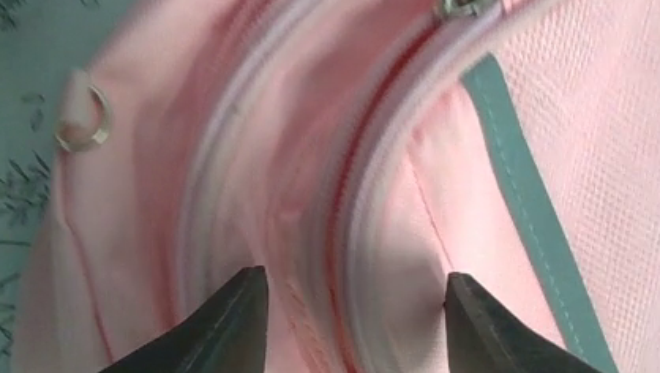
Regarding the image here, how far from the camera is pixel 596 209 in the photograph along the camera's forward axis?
0.172m

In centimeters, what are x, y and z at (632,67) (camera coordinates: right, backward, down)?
(7.6, -16.6, -3.0)

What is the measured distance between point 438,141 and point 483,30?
0.97 inches

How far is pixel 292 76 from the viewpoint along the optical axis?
0.137 m

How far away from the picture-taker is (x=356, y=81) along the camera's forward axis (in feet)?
0.458

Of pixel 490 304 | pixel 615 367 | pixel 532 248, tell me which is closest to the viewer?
pixel 490 304

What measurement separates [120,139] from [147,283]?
0.100 feet

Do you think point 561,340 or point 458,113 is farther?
point 561,340

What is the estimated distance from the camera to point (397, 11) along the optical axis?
0.144 meters

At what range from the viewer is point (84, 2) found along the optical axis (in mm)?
179

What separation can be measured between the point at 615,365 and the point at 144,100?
148mm

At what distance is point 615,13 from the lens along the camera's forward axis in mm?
157

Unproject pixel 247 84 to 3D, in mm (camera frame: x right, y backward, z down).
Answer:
(-16, -133, -20)

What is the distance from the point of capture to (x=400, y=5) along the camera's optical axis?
14.4 centimetres

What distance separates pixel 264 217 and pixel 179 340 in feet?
0.144

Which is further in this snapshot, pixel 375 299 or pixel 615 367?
pixel 615 367

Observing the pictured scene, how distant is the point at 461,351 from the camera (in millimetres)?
119

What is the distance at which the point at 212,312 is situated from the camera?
11.5 centimetres

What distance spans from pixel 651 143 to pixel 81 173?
141mm

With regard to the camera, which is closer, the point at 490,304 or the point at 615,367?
the point at 490,304

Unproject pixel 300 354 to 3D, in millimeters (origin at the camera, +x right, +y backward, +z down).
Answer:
(-6, -149, 37)

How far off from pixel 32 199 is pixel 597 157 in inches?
5.71

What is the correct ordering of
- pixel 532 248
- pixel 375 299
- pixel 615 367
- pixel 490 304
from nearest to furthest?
pixel 490 304 < pixel 375 299 < pixel 532 248 < pixel 615 367
